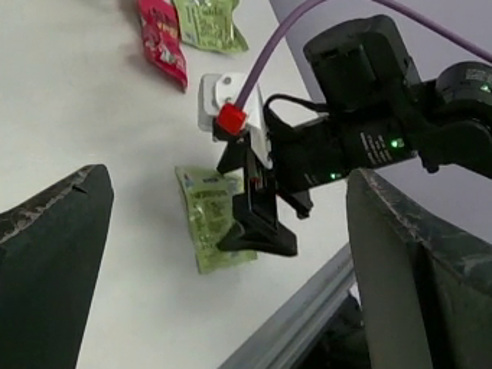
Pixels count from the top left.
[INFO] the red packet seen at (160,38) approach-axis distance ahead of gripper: 33.6 cm
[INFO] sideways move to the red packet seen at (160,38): left by 8.2 cm
